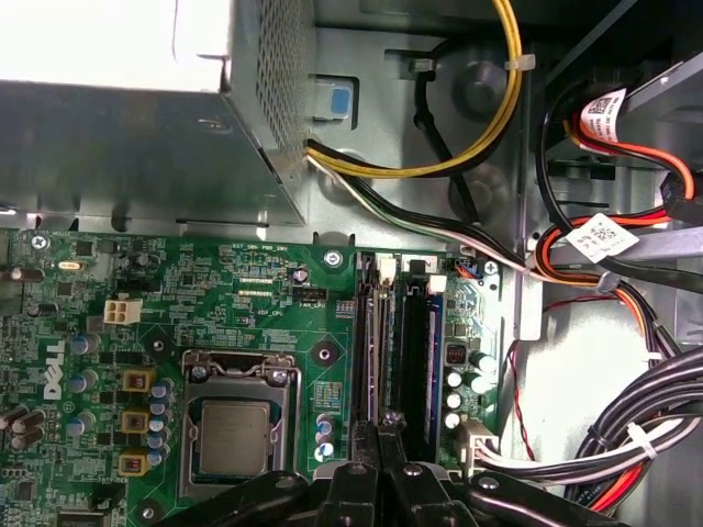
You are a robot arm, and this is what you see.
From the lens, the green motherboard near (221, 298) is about 0.198m away.
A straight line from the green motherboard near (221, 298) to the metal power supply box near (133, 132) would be 0.129m long.
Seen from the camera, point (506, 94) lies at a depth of 0.146m.
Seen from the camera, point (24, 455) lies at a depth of 0.194m.
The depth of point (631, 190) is 0.210m.
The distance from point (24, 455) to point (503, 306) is 0.231m.
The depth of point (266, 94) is 0.089m.
